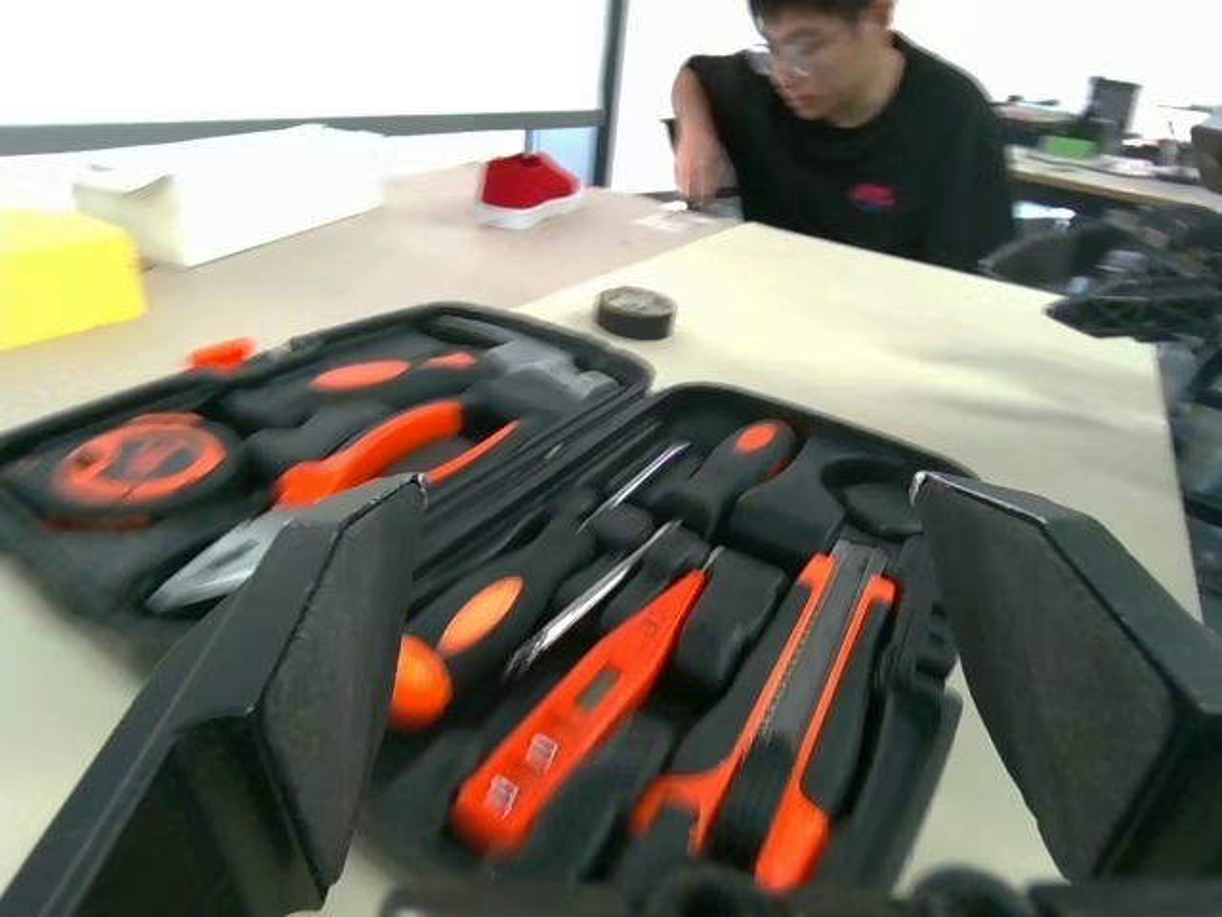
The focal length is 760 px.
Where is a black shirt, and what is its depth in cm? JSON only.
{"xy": [862, 134], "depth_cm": 90.1}
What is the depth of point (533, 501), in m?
0.257
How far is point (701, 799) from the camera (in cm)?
16.8
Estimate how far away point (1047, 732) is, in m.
0.073
